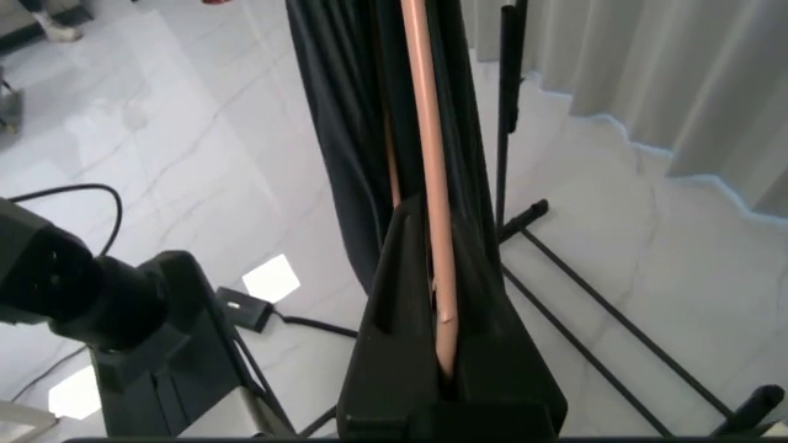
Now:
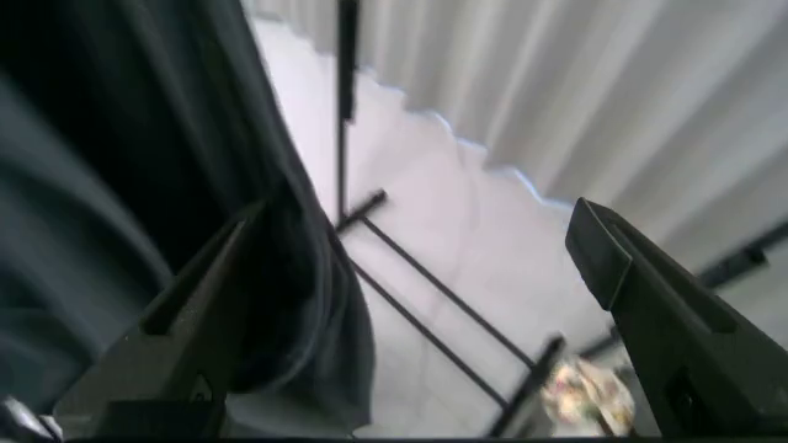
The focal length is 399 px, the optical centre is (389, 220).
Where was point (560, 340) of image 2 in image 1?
[778, 395]
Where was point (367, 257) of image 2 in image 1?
[526, 270]
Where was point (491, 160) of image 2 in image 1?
[679, 167]
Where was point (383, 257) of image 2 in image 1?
[543, 271]
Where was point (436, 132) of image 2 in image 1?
[608, 137]
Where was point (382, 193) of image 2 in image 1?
[544, 204]
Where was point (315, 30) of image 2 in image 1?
[478, 39]
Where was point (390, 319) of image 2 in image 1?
[549, 336]
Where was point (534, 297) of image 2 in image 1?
[737, 333]
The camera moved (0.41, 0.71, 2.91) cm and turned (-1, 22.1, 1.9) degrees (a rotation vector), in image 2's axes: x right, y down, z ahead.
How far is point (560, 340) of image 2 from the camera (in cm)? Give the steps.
In image 1: (778, 395)
Lens distortion: too large to triangulate
Estimated depth ≈ 114.1 cm
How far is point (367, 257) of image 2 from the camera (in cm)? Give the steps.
In image 1: (526, 270)
Lens distortion: small
Without the rotation = (526, 270) rotated by (1, -22.1, -1.9) degrees = (368, 259)
Disparity in y = 259 - 257 = 2 px, too small to triangulate
Estimated depth ≈ 124.9 cm
